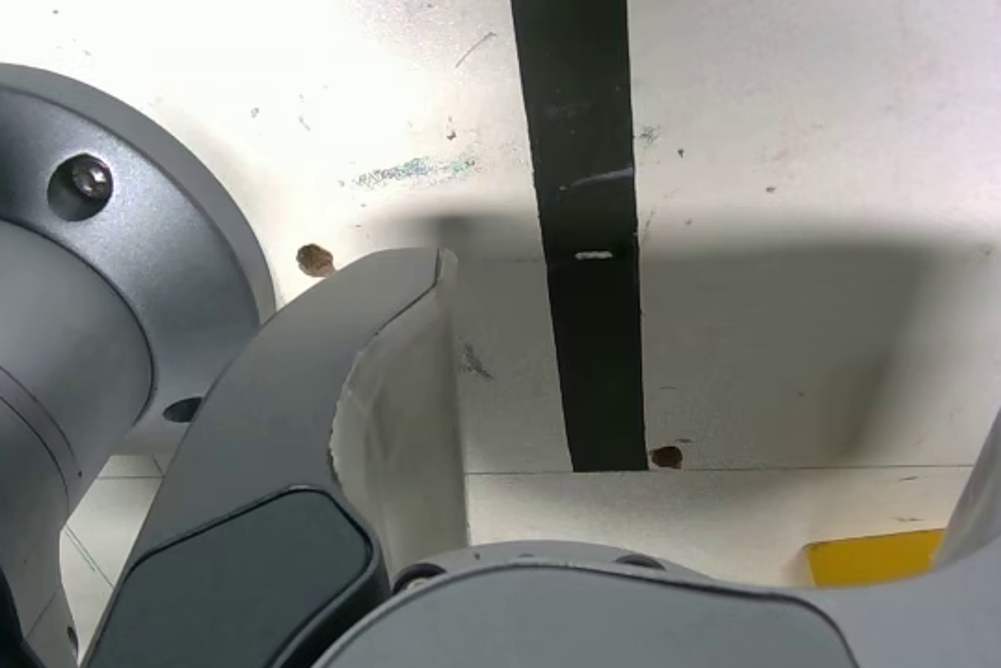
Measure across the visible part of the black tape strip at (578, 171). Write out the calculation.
Actual size ≈ 2.0 cm
Edges: (533, 175), (633, 168)
Size in the image = √((633 − 533)² + (175 − 168)²) = 100 px
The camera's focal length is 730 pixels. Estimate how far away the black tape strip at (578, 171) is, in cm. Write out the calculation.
Depth = focal length × actual size / size in the image = 730 × 2.0 / 100 = 14.6 cm
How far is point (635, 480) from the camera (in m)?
0.198
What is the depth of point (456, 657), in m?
0.057
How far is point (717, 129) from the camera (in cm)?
13.7
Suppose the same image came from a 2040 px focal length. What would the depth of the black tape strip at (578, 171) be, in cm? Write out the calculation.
Depth = focal length × actual size / size in the image = 2040 × 2.0 / 100 = 40.8 cm
